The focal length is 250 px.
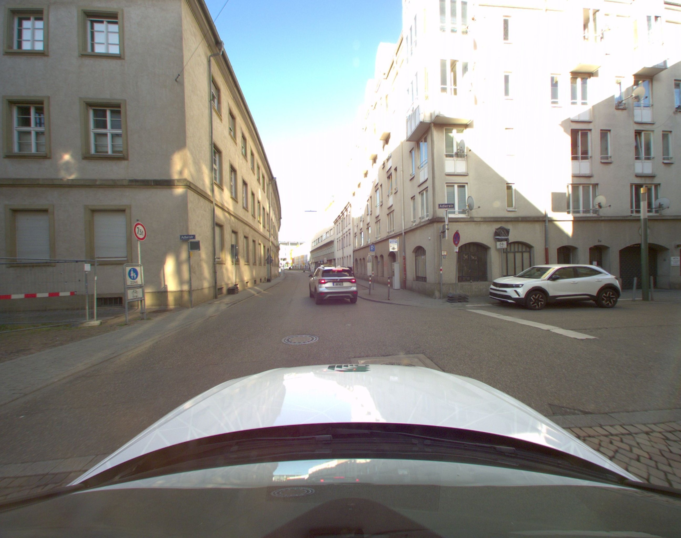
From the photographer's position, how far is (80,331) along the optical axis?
6781 millimetres

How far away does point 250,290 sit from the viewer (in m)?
17.8

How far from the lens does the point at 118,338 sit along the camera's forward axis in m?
6.05

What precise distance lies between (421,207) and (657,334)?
31.6 ft

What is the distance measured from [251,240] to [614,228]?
23.0 metres

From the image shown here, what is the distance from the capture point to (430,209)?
12.1 metres

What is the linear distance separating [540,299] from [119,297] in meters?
16.1

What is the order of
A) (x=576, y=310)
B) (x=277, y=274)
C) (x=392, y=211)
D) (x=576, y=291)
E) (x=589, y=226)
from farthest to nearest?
(x=277, y=274) → (x=392, y=211) → (x=589, y=226) → (x=576, y=291) → (x=576, y=310)

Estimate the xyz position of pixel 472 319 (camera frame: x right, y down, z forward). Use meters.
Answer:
(3.40, 1.38, 6.79)

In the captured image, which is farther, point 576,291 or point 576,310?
point 576,291

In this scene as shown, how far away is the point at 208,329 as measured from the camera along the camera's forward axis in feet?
21.7

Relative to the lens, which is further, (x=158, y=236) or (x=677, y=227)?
(x=677, y=227)

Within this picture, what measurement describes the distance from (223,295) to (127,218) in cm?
572

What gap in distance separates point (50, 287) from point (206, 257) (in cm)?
559

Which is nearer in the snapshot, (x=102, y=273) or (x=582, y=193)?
(x=102, y=273)

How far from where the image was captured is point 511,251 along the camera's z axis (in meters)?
12.3

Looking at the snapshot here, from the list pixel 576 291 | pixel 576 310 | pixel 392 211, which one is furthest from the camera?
pixel 392 211

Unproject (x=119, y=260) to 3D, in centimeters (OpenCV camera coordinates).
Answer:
(-922, -28, 1039)

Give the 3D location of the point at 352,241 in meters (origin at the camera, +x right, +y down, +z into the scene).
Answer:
(0.94, -3.45, 33.63)

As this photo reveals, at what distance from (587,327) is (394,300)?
244 inches

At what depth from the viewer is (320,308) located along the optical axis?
9.05m

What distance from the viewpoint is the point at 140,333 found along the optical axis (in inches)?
258

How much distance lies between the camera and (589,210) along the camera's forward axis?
41.2 ft
